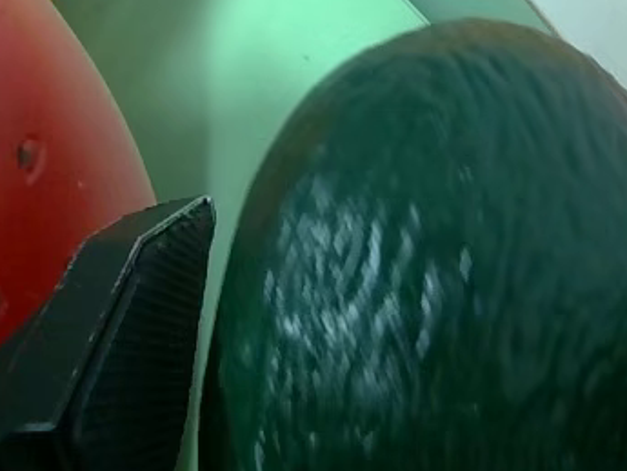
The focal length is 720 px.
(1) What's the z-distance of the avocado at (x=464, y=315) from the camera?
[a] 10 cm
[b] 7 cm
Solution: [b] 7 cm
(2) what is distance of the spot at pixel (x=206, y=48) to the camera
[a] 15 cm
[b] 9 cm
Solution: [a] 15 cm
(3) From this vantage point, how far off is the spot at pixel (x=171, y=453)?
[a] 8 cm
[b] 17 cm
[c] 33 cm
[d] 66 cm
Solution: [a] 8 cm
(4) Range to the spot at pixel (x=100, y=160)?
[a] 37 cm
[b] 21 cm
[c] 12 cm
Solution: [c] 12 cm
